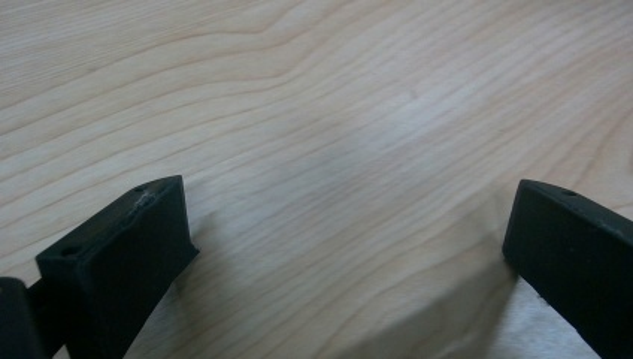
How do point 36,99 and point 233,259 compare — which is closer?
point 233,259

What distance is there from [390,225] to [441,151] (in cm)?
3.2

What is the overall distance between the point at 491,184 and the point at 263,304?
0.266 feet

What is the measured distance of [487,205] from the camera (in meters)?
0.102

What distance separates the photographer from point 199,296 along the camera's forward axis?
92 millimetres

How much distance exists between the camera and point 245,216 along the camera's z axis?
10.2 cm

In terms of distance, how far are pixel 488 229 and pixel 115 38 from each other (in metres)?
0.157

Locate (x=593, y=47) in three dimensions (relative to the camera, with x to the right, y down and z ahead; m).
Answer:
(0.112, -0.053, 0.129)

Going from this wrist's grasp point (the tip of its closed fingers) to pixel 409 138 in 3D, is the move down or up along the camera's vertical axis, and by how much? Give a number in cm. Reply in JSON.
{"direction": "up", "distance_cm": 2.1}

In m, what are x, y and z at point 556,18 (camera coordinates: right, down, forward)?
(0.102, -0.068, 0.136)

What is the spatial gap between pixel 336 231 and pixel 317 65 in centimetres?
6.6

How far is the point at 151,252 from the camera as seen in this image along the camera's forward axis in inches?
2.76

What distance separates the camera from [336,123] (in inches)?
4.54

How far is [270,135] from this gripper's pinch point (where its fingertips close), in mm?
34

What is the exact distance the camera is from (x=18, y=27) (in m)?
0.133

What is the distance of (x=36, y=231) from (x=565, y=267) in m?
0.143

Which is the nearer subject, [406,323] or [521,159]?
[406,323]

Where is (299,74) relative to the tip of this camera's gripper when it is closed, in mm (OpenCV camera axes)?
(-17, -47, 12)

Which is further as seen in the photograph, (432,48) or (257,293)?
(432,48)

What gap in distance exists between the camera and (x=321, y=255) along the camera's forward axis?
9.7 cm

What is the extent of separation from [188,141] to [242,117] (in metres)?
0.020

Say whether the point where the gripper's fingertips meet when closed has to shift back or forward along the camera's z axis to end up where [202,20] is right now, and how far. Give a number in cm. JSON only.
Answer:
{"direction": "forward", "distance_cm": 2.3}

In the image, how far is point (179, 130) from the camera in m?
0.114

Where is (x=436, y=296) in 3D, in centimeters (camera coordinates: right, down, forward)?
(3.5, 3.4, 9.2)

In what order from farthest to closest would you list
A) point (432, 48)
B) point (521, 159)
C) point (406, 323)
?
point (432, 48) → point (521, 159) → point (406, 323)

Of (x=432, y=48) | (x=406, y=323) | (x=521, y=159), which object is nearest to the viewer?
(x=406, y=323)

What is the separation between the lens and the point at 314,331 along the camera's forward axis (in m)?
0.089
